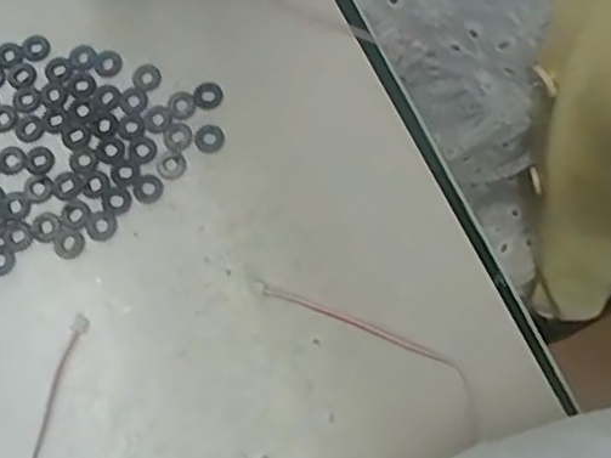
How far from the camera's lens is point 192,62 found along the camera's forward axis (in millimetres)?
249

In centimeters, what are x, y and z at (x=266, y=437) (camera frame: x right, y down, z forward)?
(-1.4, 6.5, 23.0)

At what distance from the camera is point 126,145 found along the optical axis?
0.795ft

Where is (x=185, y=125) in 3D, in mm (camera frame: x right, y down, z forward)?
(-45, -38, 245)

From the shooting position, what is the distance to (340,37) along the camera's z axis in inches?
10.04

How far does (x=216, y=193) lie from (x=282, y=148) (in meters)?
0.03

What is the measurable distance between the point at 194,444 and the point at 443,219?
0.11m

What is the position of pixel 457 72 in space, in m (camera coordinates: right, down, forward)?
(0.064, -0.069, 0.302)

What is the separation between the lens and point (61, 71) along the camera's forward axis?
9.64 inches

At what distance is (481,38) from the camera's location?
0.28 metres

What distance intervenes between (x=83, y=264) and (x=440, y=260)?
4.81 inches

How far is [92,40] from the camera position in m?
0.25

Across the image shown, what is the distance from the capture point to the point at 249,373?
23.3 cm

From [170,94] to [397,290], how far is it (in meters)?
0.11

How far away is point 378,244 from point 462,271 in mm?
29

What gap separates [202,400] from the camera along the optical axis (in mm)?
229

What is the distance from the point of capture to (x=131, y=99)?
0.805ft
